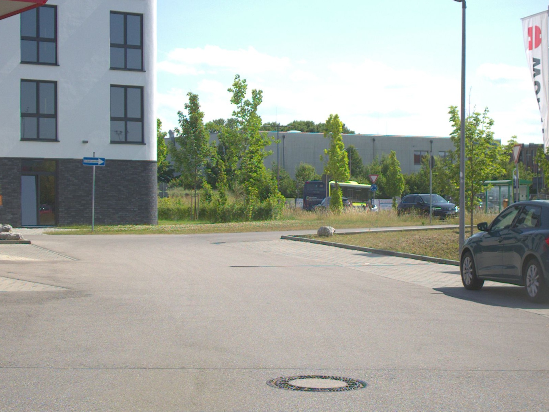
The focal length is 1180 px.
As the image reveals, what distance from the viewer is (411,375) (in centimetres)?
955

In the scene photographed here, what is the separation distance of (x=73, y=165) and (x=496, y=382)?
41.7 m

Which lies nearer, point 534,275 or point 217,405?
point 217,405

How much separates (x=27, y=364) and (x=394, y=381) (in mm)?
3063

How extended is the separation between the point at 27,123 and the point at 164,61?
7.10m

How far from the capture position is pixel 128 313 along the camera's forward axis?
1364cm

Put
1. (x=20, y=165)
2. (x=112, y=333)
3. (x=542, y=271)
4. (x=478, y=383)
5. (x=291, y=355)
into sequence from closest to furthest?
(x=478, y=383) → (x=291, y=355) → (x=112, y=333) → (x=542, y=271) → (x=20, y=165)

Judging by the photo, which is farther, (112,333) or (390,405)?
(112,333)

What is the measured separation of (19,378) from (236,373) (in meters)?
1.74

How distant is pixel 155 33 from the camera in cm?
5180

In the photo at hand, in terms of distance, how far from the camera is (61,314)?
13.4 m

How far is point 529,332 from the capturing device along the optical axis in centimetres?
1252

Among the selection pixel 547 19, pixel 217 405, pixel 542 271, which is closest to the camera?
pixel 217 405

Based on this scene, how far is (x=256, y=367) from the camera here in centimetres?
984

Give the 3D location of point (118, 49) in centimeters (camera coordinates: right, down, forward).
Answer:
(-676, -672, 5073)

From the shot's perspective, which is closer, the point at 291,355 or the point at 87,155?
the point at 291,355

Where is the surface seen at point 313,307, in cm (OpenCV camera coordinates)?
(48, 127, 1475)

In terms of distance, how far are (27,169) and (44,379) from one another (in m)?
40.1

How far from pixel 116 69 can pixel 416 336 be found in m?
40.2

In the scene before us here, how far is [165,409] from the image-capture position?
800cm

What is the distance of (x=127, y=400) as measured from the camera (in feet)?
27.1

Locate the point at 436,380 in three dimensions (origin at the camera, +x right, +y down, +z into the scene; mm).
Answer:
(1300, 1387, 9455)

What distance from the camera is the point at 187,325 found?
12465 mm
